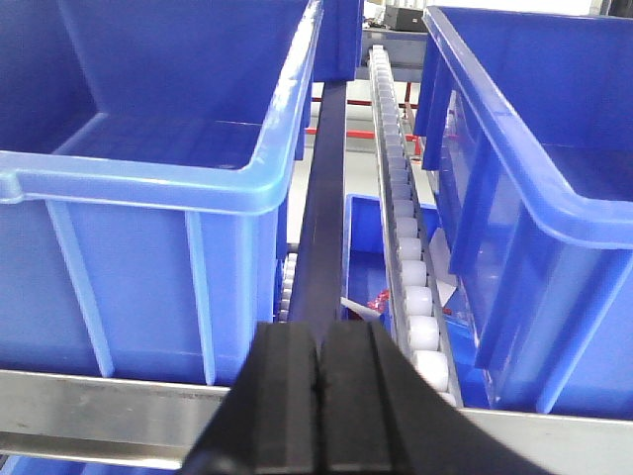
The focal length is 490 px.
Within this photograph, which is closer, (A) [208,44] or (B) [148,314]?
(B) [148,314]

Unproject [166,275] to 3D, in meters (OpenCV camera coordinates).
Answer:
(-0.081, 0.029, 0.267)

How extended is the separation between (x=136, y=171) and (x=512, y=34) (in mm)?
518

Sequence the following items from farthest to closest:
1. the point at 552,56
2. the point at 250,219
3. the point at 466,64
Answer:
the point at 552,56 > the point at 466,64 > the point at 250,219

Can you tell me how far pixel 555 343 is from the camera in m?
0.28

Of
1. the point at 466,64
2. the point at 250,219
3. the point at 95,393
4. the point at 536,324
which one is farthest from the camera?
the point at 466,64

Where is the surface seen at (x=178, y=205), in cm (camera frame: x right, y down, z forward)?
(-6.3, -0.8, 22.6)

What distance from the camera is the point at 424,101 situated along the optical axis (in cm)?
63.1

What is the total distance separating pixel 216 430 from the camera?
0.07 metres

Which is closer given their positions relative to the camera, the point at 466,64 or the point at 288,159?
the point at 288,159

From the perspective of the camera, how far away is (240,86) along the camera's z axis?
66.4 cm

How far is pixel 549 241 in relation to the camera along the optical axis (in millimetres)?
253

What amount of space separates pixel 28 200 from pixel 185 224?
0.246 ft

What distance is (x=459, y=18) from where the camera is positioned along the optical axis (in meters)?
0.58

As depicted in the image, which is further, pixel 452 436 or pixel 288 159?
pixel 288 159

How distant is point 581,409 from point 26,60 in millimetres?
632

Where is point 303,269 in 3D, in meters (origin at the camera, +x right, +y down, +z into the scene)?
(-0.011, 0.040, 0.412)

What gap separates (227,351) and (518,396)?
7.22 inches

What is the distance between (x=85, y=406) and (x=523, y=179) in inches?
11.53

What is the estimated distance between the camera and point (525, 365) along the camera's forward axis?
29.3cm

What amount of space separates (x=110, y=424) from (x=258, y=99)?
466 mm

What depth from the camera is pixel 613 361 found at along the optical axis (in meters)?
0.28

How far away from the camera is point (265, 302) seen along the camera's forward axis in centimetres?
30.6
